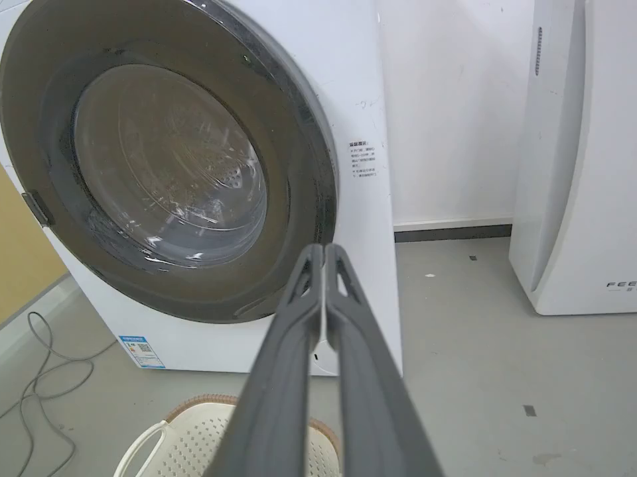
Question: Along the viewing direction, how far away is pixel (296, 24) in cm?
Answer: About 33.5 cm from the camera.

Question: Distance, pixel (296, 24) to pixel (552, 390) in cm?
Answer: My estimate is 71.3 cm.

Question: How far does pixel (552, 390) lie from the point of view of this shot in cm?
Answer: Depth: 58.0 cm.

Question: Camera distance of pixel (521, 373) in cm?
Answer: I'd say 62.0 cm.

